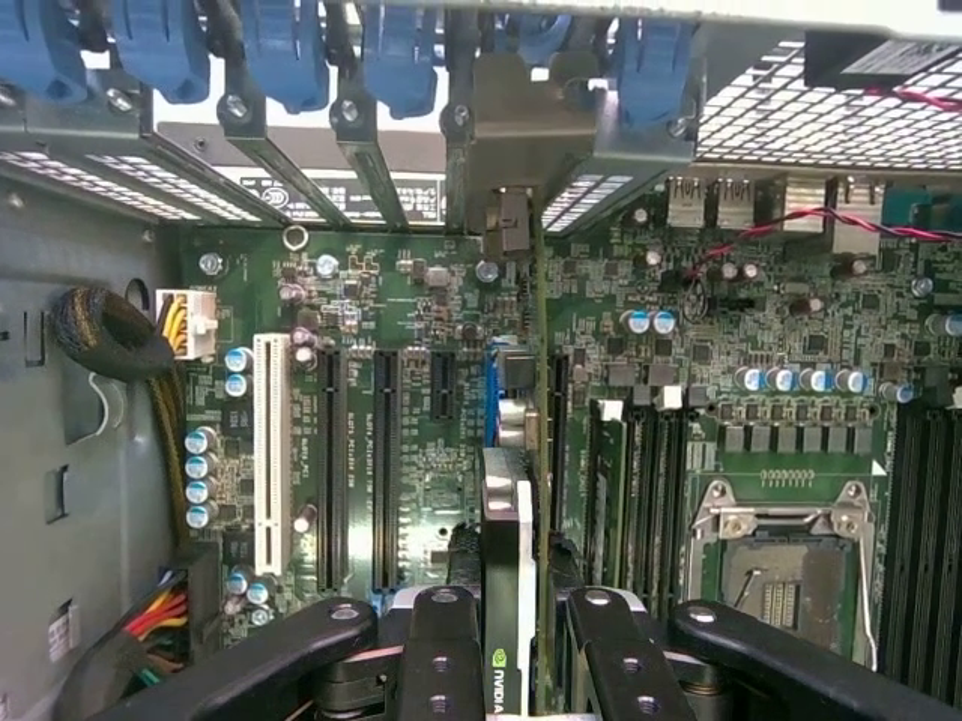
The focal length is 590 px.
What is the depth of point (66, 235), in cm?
15.9
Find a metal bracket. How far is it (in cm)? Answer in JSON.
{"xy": [520, 149], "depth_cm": 11.5}
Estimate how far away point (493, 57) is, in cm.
10.3
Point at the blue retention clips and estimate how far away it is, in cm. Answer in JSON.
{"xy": [393, 53], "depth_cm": 9.4}
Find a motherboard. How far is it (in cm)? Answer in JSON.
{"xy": [450, 301], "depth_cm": 21.9}
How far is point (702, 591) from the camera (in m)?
0.23
